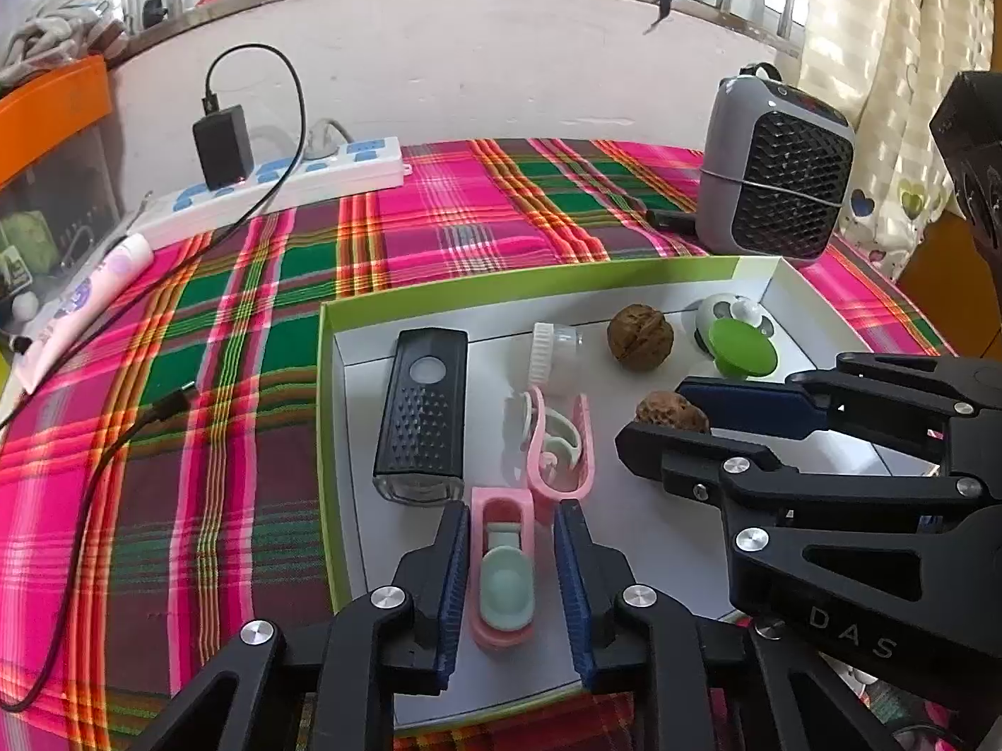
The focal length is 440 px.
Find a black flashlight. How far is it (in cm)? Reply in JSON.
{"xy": [422, 417], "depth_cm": 13.6}
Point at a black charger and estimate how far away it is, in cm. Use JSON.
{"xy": [222, 148], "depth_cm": 24.7}
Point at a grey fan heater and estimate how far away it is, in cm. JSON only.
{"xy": [779, 191], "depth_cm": 21.3}
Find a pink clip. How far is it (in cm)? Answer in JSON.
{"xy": [560, 445], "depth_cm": 14.2}
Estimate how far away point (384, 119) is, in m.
0.41
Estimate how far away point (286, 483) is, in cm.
14.3
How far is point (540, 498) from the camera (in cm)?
12.9
